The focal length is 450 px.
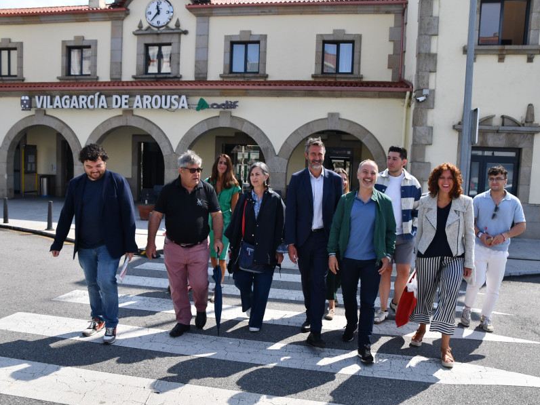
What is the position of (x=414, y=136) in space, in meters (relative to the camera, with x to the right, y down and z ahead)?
(3.73, -1.70, 11.70)

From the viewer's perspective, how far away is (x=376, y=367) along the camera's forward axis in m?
4.13

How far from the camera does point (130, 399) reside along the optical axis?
3.41m

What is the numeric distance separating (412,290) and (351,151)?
1229 cm

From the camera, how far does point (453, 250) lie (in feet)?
14.4

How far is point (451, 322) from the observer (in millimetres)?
4288

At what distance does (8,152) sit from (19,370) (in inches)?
583

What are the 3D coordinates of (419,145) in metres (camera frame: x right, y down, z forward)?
(3.84, -1.47, 11.62)

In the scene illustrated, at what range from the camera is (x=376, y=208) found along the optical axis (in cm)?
432

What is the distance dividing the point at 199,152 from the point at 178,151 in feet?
9.42

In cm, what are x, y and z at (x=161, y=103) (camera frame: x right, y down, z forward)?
(-354, -324, 1462)

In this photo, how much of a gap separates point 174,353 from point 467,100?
693 centimetres

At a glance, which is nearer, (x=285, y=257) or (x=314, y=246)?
(x=314, y=246)

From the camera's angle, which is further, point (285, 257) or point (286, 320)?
point (285, 257)

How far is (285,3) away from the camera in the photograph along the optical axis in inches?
593

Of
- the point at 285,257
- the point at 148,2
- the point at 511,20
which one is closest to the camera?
the point at 285,257

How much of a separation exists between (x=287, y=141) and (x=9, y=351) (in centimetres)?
1090

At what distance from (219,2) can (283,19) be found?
2578 millimetres

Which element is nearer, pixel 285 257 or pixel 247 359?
pixel 247 359

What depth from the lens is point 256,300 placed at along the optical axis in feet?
16.1

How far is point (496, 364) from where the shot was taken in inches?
169

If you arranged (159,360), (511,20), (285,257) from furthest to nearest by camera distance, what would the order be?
(511,20)
(285,257)
(159,360)

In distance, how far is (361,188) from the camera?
4.38 metres
